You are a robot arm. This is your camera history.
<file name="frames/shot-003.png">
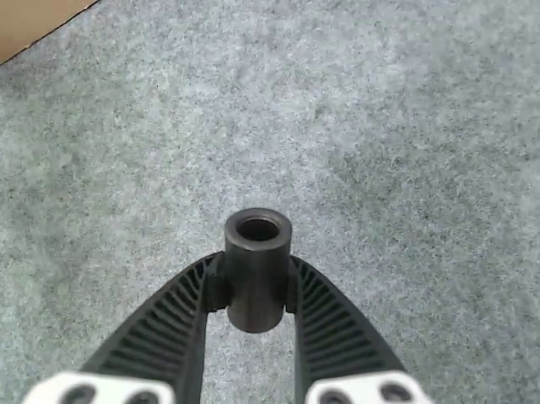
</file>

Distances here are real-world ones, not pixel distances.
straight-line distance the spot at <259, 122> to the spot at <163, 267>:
4.0 in
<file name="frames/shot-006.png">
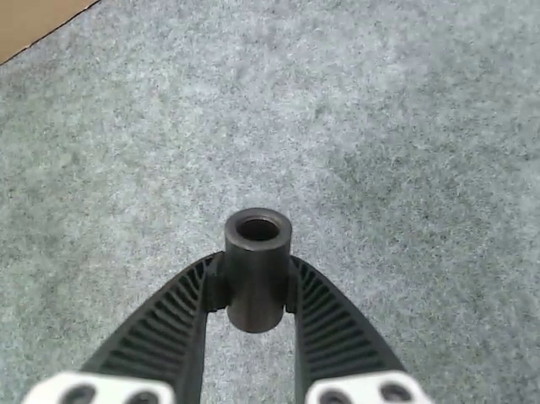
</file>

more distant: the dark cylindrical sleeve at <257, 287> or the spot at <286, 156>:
the spot at <286, 156>
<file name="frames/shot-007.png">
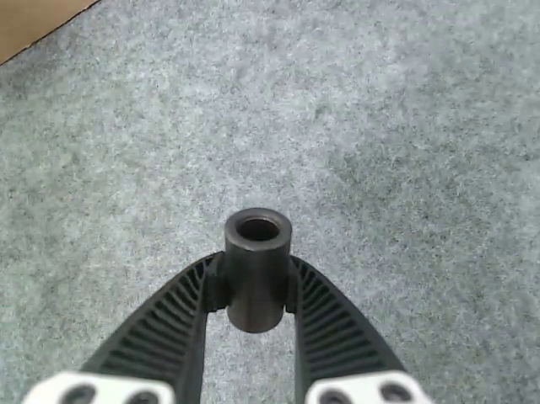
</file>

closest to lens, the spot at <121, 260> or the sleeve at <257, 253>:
the sleeve at <257, 253>
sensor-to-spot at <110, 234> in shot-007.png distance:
9.2 in
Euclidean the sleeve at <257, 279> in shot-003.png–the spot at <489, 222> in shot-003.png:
5.4 in
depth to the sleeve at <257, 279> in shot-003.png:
4.5 in
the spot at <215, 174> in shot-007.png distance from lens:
8.9 in
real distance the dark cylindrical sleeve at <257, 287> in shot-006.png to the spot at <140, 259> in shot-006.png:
5.3 in
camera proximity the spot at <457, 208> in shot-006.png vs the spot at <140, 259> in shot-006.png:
the spot at <457, 208> in shot-006.png
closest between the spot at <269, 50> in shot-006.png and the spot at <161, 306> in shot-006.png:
the spot at <161, 306> in shot-006.png
